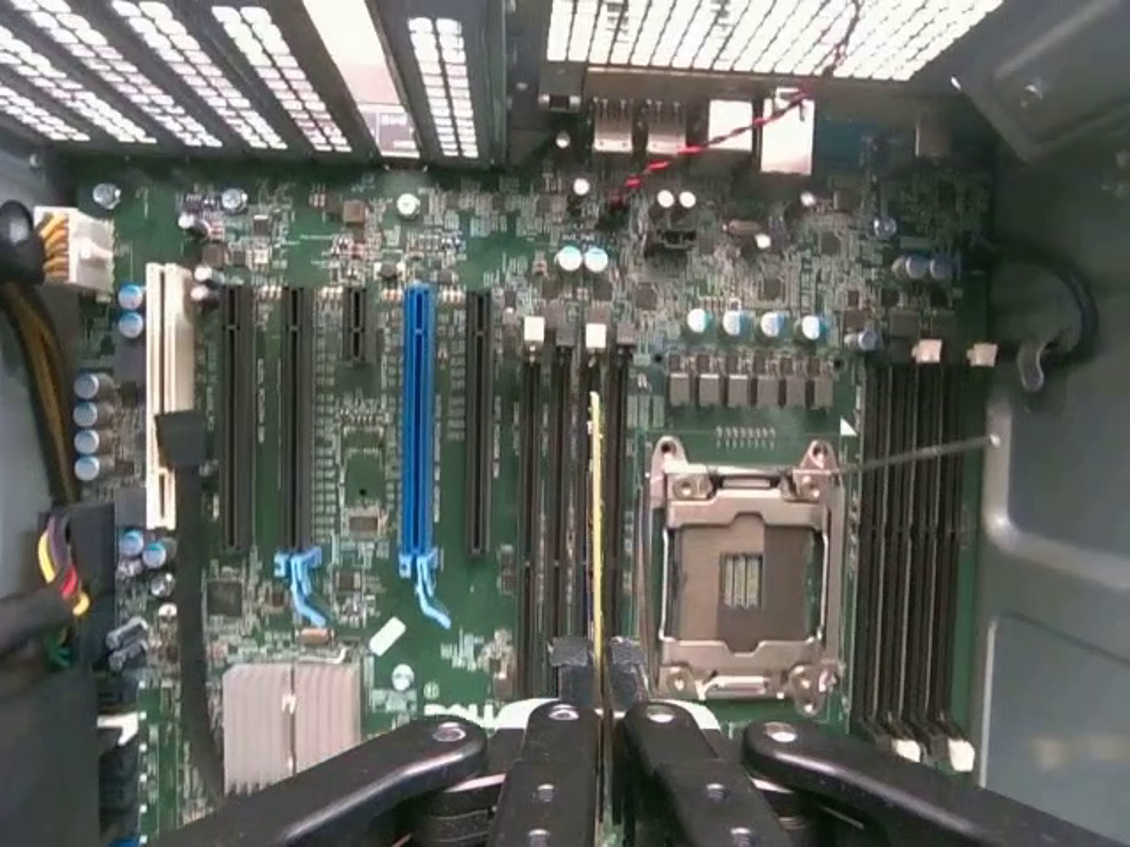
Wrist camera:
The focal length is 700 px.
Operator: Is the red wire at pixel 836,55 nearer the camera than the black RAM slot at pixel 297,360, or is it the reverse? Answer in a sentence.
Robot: Of the red wire at pixel 836,55 and the black RAM slot at pixel 297,360, the lower depth value goes to the red wire.
